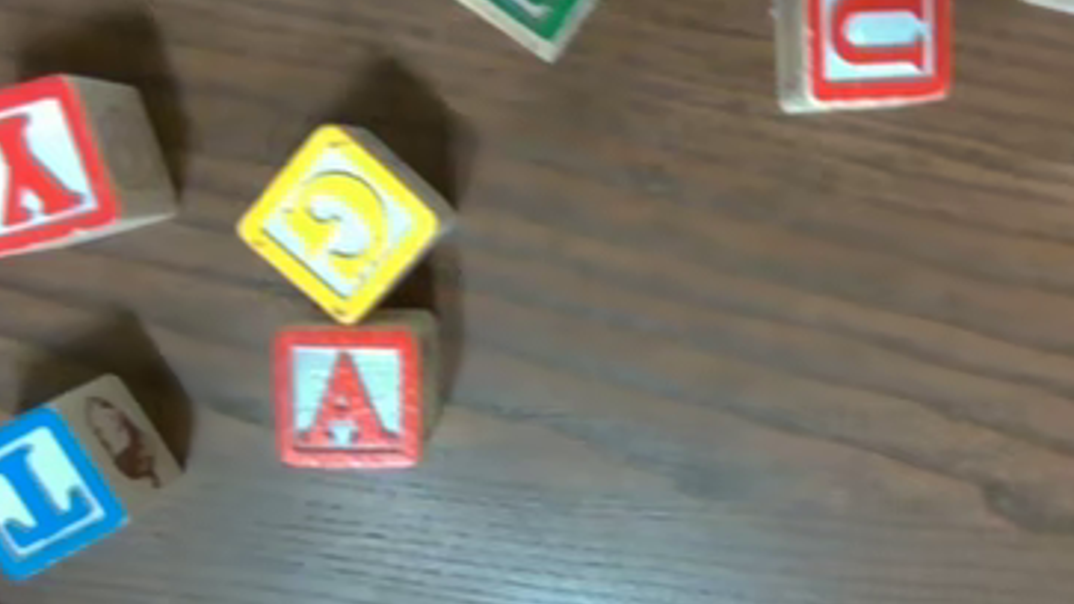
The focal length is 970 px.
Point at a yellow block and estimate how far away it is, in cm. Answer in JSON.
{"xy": [341, 223], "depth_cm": 19.5}
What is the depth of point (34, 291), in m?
0.223
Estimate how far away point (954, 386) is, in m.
0.242
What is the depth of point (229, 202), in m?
0.222
